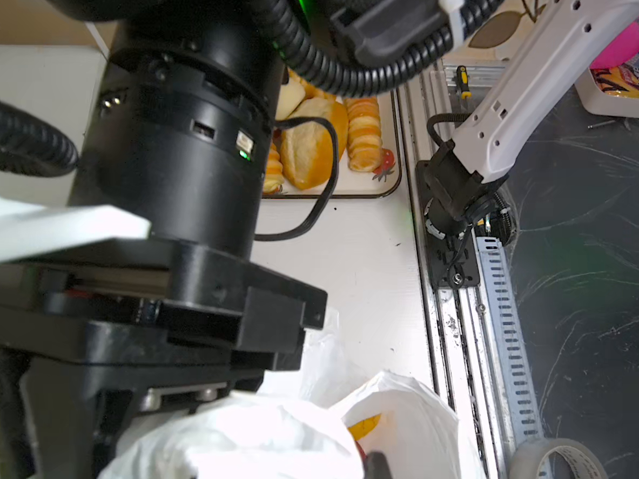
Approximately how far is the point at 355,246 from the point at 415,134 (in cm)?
21.7

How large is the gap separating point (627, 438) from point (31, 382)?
588 mm

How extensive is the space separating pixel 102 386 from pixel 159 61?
3.40 inches

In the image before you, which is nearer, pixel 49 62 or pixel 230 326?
pixel 230 326

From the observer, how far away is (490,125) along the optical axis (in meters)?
0.342

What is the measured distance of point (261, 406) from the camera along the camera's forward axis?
0.092 metres

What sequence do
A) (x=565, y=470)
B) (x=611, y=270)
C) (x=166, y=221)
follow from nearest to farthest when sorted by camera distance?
(x=166, y=221) < (x=565, y=470) < (x=611, y=270)

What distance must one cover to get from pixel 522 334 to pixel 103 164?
502 mm

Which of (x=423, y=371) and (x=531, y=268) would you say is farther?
(x=531, y=268)

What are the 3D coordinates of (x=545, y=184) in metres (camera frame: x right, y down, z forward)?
(0.368, -0.083, 0.552)

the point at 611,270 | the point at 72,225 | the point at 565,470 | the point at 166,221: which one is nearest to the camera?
the point at 72,225

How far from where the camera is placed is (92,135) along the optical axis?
121mm

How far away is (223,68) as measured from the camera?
4.75 inches

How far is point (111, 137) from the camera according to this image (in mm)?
116

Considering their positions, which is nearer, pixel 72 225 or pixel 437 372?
pixel 72 225

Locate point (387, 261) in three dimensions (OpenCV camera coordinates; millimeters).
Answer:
(100, 31, 508)

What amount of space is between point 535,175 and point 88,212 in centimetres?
62.7

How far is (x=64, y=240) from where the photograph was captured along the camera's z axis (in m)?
0.083

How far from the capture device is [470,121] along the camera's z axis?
364mm

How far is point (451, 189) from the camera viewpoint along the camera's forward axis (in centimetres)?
40.5

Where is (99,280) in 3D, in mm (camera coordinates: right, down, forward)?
(-54, 10, 97)

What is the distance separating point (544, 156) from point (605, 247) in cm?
16.8

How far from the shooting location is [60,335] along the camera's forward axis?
91 mm
